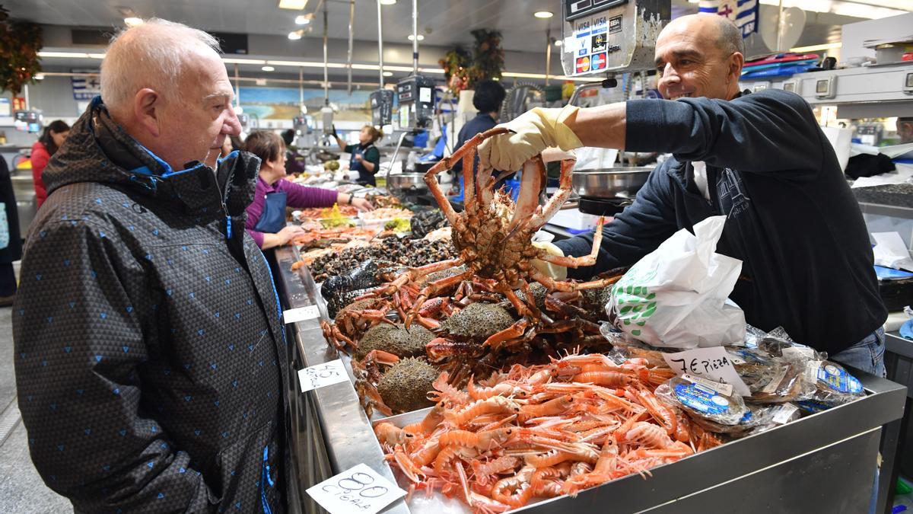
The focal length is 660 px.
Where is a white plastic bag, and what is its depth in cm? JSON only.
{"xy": [680, 292], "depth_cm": 121.3}
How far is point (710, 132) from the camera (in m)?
1.126
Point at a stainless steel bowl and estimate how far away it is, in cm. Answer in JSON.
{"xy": [610, 182], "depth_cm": 219.3}
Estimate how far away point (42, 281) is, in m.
0.974
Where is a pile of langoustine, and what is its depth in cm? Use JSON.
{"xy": [542, 433], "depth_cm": 110.0}
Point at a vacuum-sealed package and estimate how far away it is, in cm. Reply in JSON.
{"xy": [704, 401], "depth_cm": 112.7}
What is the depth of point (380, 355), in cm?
147.3
